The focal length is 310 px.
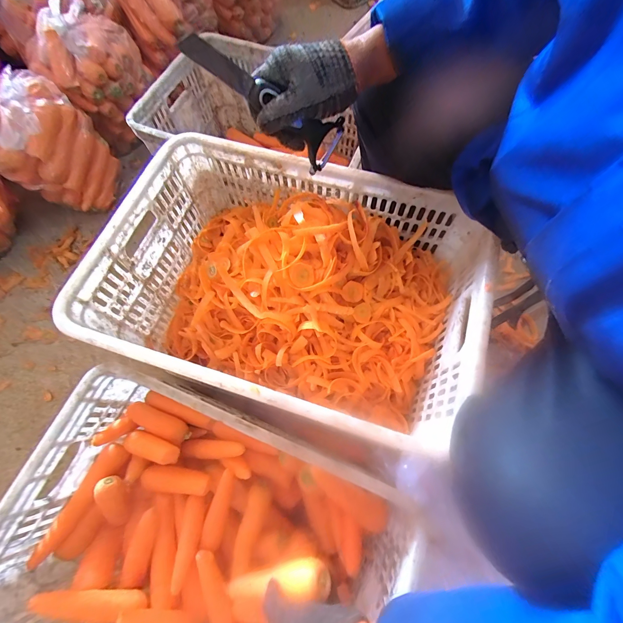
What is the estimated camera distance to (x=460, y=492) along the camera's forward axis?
0.283 m

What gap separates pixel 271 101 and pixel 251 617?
2.334ft

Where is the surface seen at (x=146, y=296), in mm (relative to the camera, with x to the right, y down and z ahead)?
(-336, -31, 625)

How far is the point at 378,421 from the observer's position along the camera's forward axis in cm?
61.2

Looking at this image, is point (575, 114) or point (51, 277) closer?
point (575, 114)

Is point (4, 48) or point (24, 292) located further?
point (4, 48)

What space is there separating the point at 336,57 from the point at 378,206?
28.9cm

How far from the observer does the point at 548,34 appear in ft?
1.101

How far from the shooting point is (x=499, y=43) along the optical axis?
323 millimetres

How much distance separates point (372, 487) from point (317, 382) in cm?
21.8

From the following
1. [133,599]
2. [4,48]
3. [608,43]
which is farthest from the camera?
[4,48]

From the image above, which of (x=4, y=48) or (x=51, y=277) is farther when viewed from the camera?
(x=4, y=48)

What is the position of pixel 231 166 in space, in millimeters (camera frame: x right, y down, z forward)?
(-158, -286, 607)

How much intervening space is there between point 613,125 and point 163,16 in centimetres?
143.7

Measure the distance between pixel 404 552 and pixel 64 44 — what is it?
135.6cm

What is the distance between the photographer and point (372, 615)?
41.7 cm

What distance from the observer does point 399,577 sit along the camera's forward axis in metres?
0.372

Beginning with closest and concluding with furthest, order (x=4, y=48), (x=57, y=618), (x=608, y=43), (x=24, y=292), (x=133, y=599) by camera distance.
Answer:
(x=608, y=43) < (x=57, y=618) < (x=133, y=599) < (x=24, y=292) < (x=4, y=48)

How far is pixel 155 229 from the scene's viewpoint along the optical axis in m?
0.600

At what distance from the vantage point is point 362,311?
594 millimetres

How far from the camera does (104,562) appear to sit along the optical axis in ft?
1.642

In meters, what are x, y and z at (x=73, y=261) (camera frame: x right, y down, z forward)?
(-0.687, -0.146, 0.888)

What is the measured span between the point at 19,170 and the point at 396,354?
1.001m
